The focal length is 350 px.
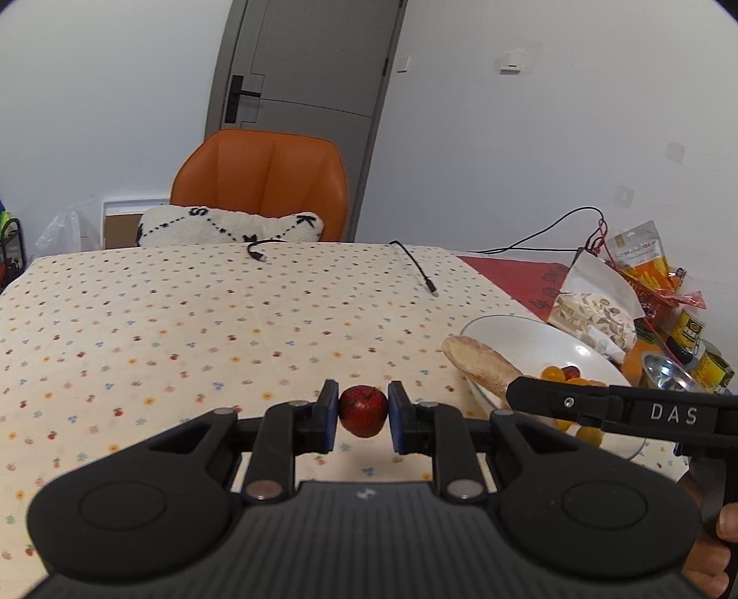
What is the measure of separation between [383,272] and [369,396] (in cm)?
37.2

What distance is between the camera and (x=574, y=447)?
0.07 m

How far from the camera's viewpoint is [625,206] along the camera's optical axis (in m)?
0.69

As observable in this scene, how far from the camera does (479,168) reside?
1.14m

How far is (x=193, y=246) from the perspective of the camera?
1.455 ft

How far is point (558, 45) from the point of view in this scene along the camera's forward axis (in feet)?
2.40

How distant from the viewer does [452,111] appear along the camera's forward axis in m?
1.21

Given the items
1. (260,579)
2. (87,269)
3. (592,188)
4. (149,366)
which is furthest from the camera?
(592,188)

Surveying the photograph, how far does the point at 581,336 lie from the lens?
40.0 centimetres

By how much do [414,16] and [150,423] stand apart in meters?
1.98

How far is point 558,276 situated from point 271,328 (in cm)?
68.4

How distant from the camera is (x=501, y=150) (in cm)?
104.1

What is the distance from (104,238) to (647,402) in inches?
69.88

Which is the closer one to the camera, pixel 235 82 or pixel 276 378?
pixel 276 378

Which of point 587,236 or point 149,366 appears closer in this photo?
point 149,366

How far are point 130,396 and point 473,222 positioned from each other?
3.980 feet

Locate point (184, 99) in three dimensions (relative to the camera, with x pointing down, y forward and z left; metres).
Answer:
(-0.949, 1.188, 0.823)

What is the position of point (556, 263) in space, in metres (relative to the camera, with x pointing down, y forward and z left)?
(-0.121, 0.833, -0.521)

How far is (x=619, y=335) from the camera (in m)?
0.39

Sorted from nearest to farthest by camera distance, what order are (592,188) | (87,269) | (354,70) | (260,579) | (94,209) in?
1. (260,579)
2. (87,269)
3. (592,188)
4. (94,209)
5. (354,70)

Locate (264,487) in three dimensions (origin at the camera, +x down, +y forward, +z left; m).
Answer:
(0.037, 0.061, 0.021)

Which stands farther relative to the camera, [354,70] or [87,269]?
[354,70]

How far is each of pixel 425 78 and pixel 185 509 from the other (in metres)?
1.71
